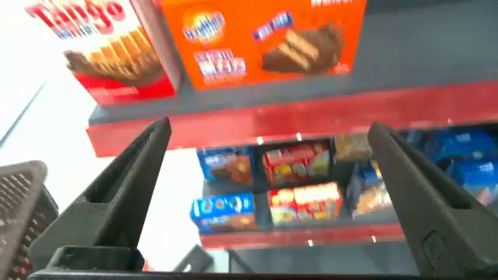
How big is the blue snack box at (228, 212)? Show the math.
Actual span ≈ 13.4 cm
Edges: (191, 217), (254, 210)
Apparent span = √((254 - 191)² + (217 - 210)²) = 63 px
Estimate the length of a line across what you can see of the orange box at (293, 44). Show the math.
Actual span ≈ 17.0 cm
Edges: (177, 44), (356, 44)
Apparent span = 356 - 177 = 179 px
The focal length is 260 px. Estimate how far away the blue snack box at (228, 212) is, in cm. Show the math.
Distance from the camera = focal length × actual span / apparent span = 260 × 13.4 / 63 = 55.3 cm
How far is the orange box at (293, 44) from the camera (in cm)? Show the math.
Distance from the camera = focal length × actual span / apparent span = 260 × 17.0 / 179 = 24.7 cm
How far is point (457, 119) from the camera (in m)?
0.260
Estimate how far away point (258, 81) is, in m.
0.274
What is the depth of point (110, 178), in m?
0.086
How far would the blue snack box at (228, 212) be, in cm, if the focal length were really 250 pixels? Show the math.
Distance from the camera = focal length × actual span / apparent span = 250 × 13.4 / 63 = 53.2 cm
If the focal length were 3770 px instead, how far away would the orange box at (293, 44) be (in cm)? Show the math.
Distance from the camera = focal length × actual span / apparent span = 3770 × 17.0 / 179 = 358.0 cm
